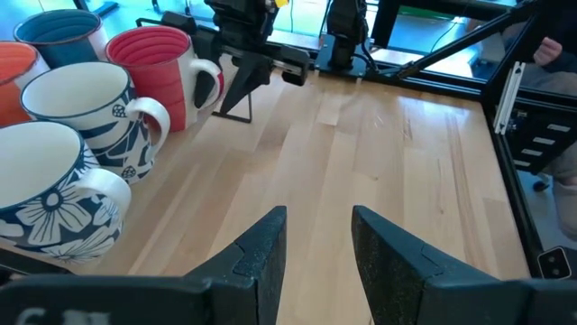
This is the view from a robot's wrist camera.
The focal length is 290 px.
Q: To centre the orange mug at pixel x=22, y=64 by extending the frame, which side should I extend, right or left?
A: Left
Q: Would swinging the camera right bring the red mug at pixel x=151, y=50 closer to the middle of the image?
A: No
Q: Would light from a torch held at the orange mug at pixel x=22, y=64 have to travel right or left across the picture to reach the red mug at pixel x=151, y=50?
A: Right
